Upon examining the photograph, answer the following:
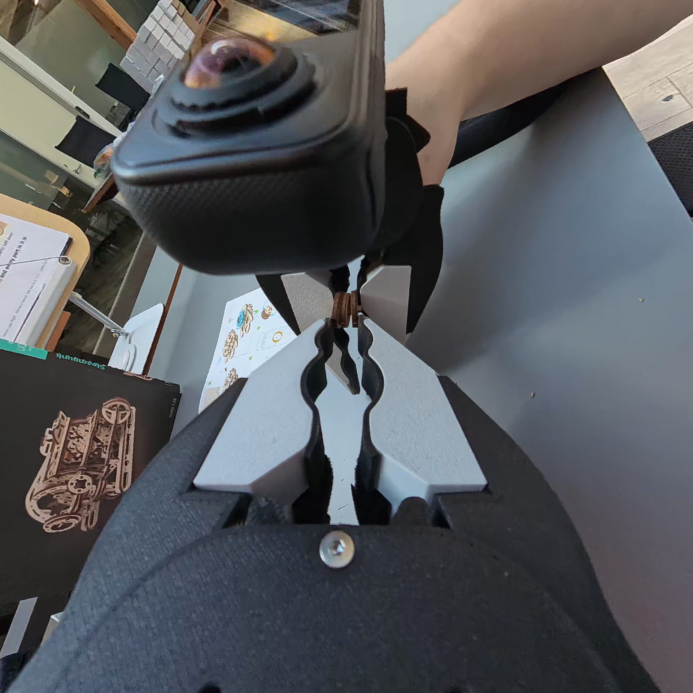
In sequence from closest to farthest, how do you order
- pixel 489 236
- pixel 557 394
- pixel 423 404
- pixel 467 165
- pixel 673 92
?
pixel 423 404 → pixel 557 394 → pixel 489 236 → pixel 467 165 → pixel 673 92

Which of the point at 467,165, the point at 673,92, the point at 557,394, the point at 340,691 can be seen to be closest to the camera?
the point at 340,691

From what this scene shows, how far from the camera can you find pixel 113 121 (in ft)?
14.146

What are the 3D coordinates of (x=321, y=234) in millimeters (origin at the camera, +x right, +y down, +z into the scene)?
(-4, -19, 49)

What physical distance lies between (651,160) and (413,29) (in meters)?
0.368

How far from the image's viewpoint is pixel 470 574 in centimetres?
4.7

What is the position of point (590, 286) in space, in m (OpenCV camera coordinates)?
(0.135, -0.033, 0.161)

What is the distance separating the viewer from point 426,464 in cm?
6.8

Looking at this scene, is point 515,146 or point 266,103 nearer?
point 266,103

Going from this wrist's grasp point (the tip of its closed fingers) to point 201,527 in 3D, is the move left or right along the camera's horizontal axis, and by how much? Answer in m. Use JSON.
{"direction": "left", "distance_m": 0.028}

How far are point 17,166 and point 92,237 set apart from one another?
0.979 m

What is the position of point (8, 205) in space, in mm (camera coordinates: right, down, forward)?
(-452, -188, 389)

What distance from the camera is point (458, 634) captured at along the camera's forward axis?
0.041 metres

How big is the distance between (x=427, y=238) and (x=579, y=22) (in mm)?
169

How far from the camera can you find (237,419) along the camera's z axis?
0.262 feet

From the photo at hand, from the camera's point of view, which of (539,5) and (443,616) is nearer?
(443,616)

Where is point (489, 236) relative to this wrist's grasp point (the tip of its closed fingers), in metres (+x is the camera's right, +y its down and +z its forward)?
(0.102, -0.064, 0.054)

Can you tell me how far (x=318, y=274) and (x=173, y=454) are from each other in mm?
103

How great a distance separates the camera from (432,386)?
0.091 m

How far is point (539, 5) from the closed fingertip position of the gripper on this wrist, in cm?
19.7

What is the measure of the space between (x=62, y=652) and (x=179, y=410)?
355 millimetres

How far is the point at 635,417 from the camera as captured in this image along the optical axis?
0.434ft

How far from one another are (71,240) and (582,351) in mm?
601

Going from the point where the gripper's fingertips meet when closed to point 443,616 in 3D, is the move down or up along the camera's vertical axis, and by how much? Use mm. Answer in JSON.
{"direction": "down", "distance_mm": 54}

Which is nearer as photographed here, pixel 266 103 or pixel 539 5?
pixel 266 103

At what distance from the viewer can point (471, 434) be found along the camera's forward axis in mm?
75

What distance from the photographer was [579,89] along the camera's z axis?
207 millimetres
